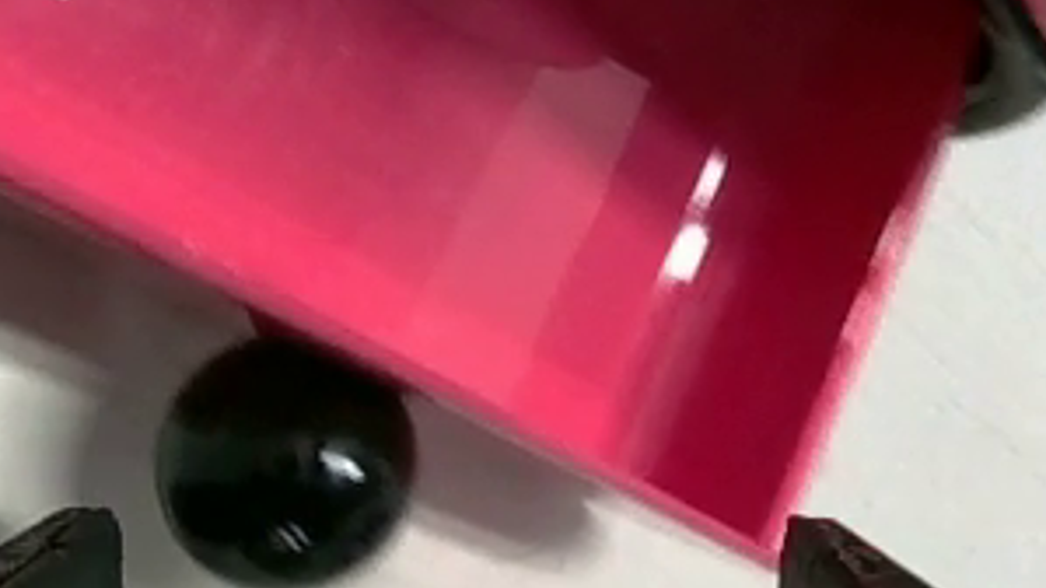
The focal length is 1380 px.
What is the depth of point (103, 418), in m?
0.169
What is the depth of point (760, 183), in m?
0.231
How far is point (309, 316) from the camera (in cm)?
14.7
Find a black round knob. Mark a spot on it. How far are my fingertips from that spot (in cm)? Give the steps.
Where the fingertips would meet: pixel (441, 546), depth ≈ 14.9 cm
Black round knob: pixel (288, 449), depth ≈ 15.1 cm
Forward = object depth - fingertip depth = 15.1 - 14.9 = 0.2 cm
Right of the fingertips ≈ -1.7 cm
Down from the fingertips ≈ -1.0 cm
Straight-line distance = √(forward² + right² + down²) = √(0.2² + (-1.7)² + (-1.0)²) = 2.0 cm
